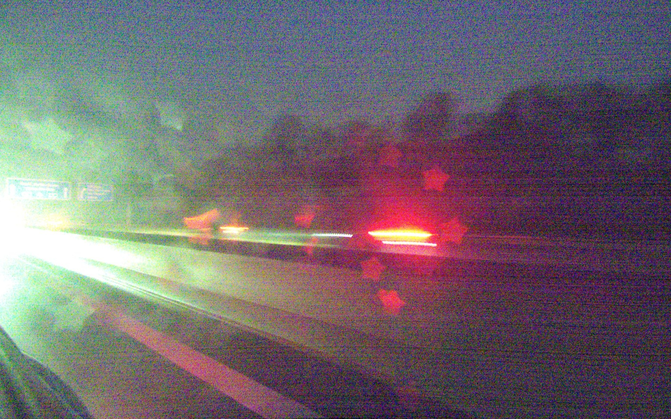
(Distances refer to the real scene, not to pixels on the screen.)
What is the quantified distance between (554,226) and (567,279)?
2286 cm

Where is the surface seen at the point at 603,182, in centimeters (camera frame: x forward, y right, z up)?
(2142, 1676, 157)

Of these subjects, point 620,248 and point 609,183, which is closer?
point 620,248

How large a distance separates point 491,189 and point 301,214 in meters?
20.4

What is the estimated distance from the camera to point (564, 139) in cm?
3240

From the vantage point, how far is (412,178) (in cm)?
3552

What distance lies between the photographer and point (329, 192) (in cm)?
3659

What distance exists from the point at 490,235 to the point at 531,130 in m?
18.1

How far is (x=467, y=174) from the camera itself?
31211 mm

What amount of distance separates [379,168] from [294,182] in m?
11.5

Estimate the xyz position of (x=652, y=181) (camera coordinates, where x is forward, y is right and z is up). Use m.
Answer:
(20.06, 18.54, 1.51)

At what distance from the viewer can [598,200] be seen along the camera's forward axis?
21510mm

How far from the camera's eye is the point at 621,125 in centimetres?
3162

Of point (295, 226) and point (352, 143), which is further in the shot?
point (352, 143)

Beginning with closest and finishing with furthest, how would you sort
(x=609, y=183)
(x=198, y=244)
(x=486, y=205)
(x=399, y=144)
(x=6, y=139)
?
1. (x=198, y=244)
2. (x=609, y=183)
3. (x=486, y=205)
4. (x=399, y=144)
5. (x=6, y=139)

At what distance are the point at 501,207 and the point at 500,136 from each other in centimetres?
1599

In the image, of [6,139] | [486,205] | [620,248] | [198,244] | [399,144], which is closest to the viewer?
[198,244]

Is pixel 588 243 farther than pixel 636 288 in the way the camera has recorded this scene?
Yes

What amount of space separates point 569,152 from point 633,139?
559 cm

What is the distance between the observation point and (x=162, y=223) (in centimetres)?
6833

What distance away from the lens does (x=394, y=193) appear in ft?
102

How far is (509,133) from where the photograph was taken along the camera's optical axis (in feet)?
123

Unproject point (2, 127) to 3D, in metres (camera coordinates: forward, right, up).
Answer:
(59.20, -55.70, 13.30)
